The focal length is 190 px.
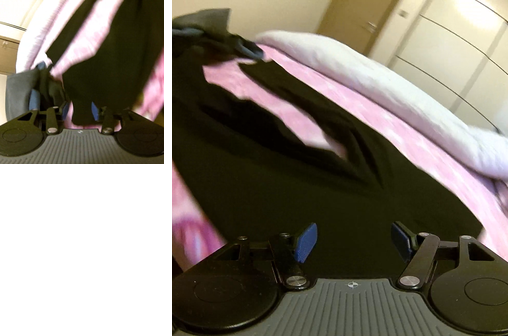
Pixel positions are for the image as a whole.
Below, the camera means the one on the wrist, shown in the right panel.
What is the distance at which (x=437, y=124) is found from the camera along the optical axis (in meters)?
0.738

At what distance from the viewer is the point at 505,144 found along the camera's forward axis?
73.8 cm

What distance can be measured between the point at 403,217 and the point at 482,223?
373 mm

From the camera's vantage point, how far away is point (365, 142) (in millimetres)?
445

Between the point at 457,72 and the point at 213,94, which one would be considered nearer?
the point at 213,94

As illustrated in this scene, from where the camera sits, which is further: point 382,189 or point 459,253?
point 382,189

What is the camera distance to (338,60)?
83.1cm

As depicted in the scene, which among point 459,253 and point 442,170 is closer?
point 459,253

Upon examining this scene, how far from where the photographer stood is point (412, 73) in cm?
190.3

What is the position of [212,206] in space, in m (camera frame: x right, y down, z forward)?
(-0.169, 0.047, 0.211)

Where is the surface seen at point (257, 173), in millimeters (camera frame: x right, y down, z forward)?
(-126, 6, 278)

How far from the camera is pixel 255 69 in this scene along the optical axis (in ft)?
2.032

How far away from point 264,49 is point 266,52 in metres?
0.081

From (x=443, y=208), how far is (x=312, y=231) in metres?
0.397

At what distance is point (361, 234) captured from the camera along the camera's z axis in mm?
263

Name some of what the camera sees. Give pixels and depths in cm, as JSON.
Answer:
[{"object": "pink blanket", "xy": [418, 144], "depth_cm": 67.1}, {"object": "black garment", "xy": [262, 168], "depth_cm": 28.9}]

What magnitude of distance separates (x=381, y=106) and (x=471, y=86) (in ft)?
5.370

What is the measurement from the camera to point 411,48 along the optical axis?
5.824ft
